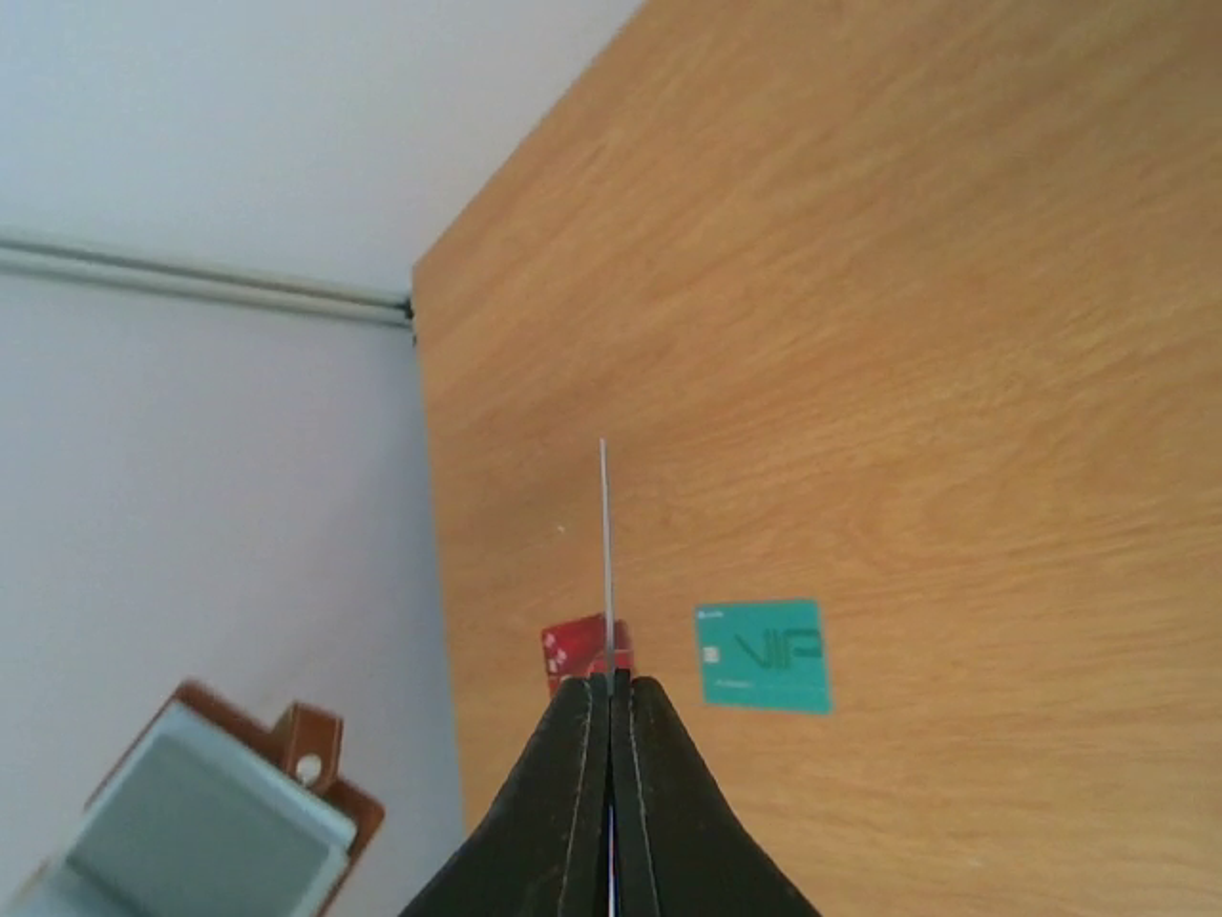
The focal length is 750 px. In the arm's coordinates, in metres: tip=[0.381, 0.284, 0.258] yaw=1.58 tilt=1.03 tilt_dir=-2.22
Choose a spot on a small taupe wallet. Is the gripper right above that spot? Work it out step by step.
Small taupe wallet: pixel (231, 816)
Where the gripper would land: (1217, 604)
Gap right in the picture: about -0.236 m
Gap up in the picture: about -0.082 m
Picture right, in the arm's axes = (cos(yaw), sin(yaw)) = (cos(1.58), sin(1.58)) = (-0.009, 1.000)
Picture up, in the arm's axes = (-sin(yaw), cos(yaw)) = (-1.000, -0.009)
Move = gap right * picture right + gap up * picture up = -0.236 * (-0.009, 1.000) + (-0.082) * (-1.000, -0.009) = (0.084, -0.235) m
Target = tip + move = (0.381, 0.284) + (0.084, -0.235) = (0.465, 0.049) m
Length of the move = sqrt(0.084^2 + (-0.235)^2) = 0.250 m
Lined up (within 0.02 m)? 0.250 >= 0.02, so no
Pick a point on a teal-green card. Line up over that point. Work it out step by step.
Teal-green card: pixel (760, 648)
Where the gripper would land: (1217, 604)
Gap right in the picture: about -0.191 m
Gap up in the picture: about -0.036 m
Picture right, in the arm's axes = (cos(yaw), sin(yaw)) = (cos(1.58), sin(1.58)) = (-0.009, 1.000)
Picture up, in the arm's axes = (-sin(yaw), cos(yaw)) = (-1.000, -0.009)
Move = gap right * picture right + gap up * picture up = -0.191 * (-0.009, 1.000) + (-0.036) * (-1.000, -0.009) = (0.038, -0.191) m
Target = tip + move = (0.381, 0.284) + (0.038, -0.191) = (0.419, 0.093) m
Length of the move = sqrt(0.038^2 + (-0.191)^2) = 0.195 m
Already lined up (within 0.02 m)? 0.195 >= 0.02, so no
